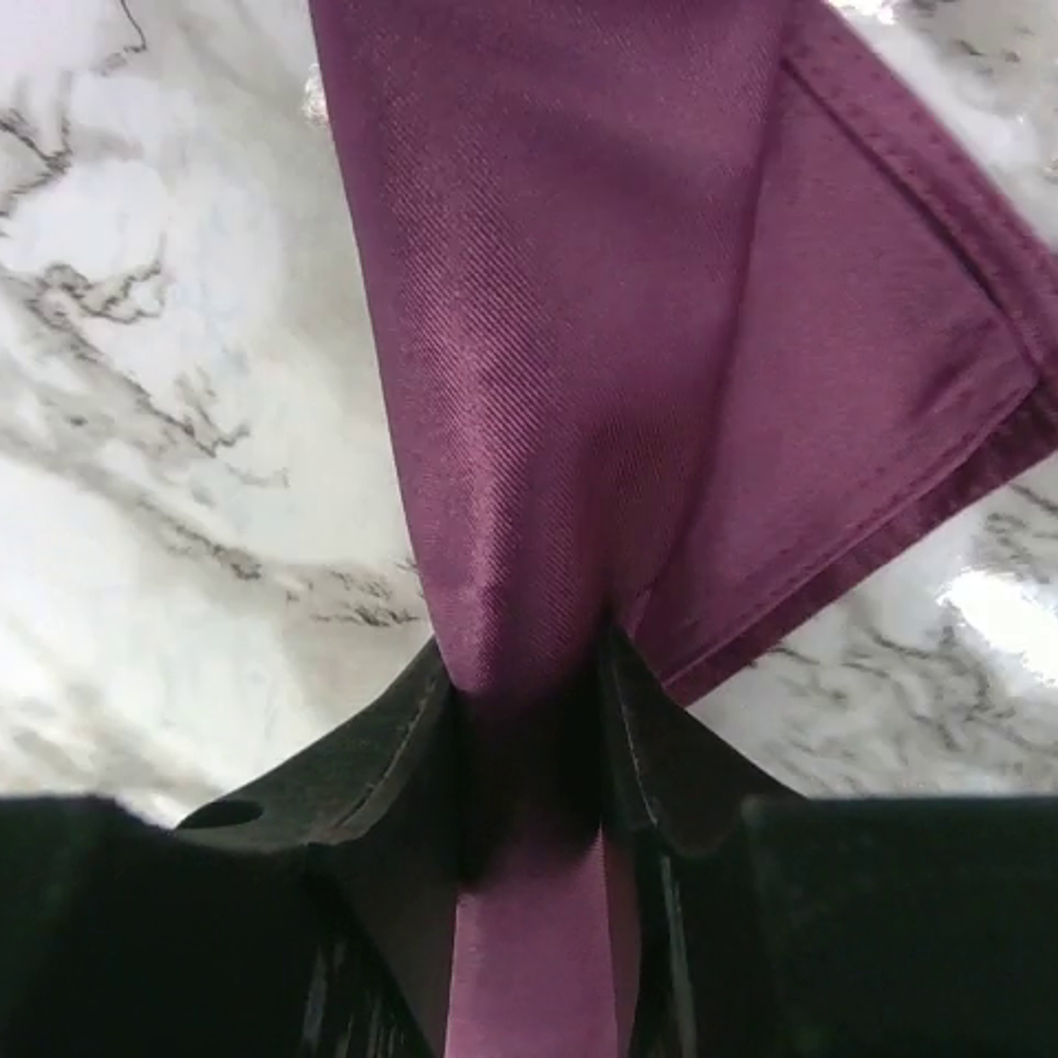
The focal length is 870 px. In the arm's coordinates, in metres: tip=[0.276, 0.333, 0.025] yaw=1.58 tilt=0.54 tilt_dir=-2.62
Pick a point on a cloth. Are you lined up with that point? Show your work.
Cloth: at (719, 329)
Spot straight below the gripper: (550, 623)
Gap right in the image ≈ 0.029 m
Gap up in the image ≈ 0.056 m
Image right, in the arm's axes = (cos(yaw), sin(yaw)) = (cos(1.58), sin(1.58)) = (-0.009, 1.000)
Image up, in the arm's axes = (-sin(yaw), cos(yaw)) = (-1.000, -0.009)
Move = gap right · image right + gap up · image up = 0.029 · (-0.009, 1.000) + 0.056 · (-1.000, -0.009) = (-0.056, 0.028) m
Target = tip + move = (0.276, 0.333) + (-0.056, 0.028) = (0.220, 0.361) m
Distance to move = √((-0.056)² + 0.028²) = 0.063 m
Lined up (within 0.02 m)? 0.063 ≥ 0.02, so no
